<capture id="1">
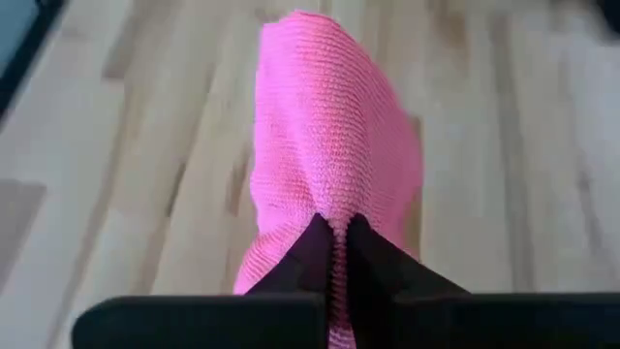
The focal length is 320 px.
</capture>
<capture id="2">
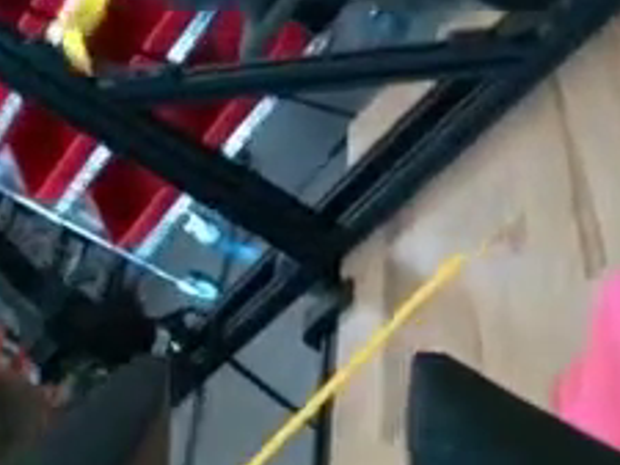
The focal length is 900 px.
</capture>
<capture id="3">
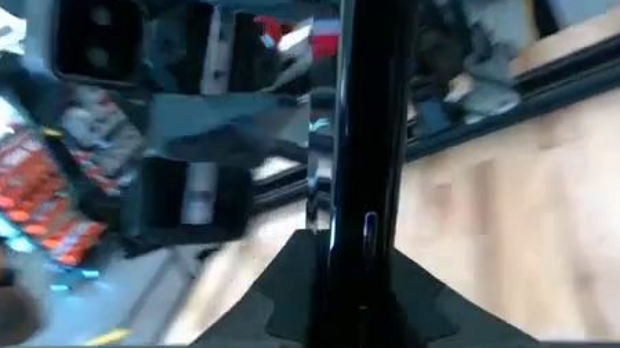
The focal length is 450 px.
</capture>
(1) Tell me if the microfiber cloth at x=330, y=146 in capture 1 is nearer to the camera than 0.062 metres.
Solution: No.
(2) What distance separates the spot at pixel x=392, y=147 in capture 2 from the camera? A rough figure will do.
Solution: 0.72 metres.
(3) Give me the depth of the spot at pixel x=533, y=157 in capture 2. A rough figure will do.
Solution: 0.57 metres.
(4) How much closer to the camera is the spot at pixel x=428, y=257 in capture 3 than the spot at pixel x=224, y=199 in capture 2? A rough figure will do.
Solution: 0.28 metres.
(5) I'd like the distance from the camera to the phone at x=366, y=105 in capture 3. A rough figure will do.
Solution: 0.07 metres.
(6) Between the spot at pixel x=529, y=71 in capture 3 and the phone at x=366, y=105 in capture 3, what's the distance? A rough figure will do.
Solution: 0.54 metres.
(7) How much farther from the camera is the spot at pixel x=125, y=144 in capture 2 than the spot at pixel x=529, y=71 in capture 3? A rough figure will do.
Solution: 0.12 metres.
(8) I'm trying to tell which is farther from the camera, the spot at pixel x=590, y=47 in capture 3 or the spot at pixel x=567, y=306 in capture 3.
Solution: The spot at pixel x=590, y=47 in capture 3.
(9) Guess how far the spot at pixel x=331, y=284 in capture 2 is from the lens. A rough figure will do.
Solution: 0.72 metres.
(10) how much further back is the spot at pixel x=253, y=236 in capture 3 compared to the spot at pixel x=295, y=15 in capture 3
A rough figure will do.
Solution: 0.47 metres.
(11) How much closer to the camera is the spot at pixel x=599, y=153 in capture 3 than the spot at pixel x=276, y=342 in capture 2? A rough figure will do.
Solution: 0.37 metres.
